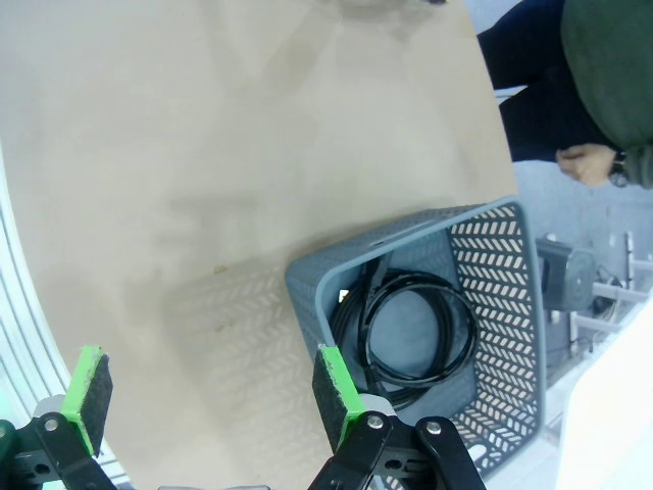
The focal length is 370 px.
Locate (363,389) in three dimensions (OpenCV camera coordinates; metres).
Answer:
(0.043, 0.159, 0.407)

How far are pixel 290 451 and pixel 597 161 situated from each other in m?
0.651

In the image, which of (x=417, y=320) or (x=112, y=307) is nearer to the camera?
(x=112, y=307)

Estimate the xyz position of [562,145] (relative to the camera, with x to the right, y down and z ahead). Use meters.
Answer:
(0.474, -0.214, 0.615)

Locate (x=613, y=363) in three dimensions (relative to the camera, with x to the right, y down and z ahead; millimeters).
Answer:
(657, 256, 634)

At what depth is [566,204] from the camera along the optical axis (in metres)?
1.645

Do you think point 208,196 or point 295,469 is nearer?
point 208,196

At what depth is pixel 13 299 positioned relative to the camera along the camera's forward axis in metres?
0.382

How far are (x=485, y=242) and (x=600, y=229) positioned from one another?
203.0 cm

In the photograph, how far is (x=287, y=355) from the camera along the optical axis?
377 mm

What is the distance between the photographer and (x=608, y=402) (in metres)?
0.655

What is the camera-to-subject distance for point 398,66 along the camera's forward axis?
39.1cm

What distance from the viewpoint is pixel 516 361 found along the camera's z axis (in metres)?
0.385

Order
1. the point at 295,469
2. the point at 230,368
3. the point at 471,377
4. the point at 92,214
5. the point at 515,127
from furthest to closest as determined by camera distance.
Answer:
the point at 515,127
the point at 471,377
the point at 295,469
the point at 230,368
the point at 92,214

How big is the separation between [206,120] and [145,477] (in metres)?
0.394

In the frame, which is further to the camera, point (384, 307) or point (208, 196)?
point (384, 307)

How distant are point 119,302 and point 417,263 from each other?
32.7 cm

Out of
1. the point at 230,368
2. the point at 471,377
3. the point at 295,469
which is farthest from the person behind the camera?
the point at 471,377

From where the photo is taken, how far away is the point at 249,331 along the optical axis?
14.21 inches

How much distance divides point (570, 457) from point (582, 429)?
7.6 centimetres

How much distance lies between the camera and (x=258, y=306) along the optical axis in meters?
0.362

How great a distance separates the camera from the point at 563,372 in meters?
1.708

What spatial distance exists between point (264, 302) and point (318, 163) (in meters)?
0.151
